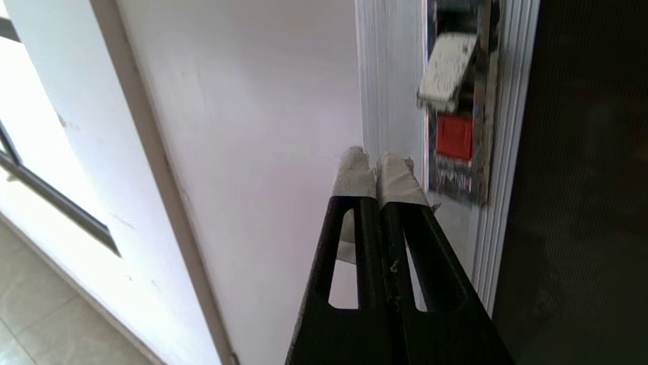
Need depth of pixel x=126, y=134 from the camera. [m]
It's roughly 0.888 m from the lens.
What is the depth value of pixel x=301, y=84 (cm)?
54.4 cm.
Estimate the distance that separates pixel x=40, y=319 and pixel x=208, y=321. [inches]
Around 53.3 in, point to point.
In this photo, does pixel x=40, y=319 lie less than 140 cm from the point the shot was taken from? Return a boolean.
False
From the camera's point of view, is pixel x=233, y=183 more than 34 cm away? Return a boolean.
True
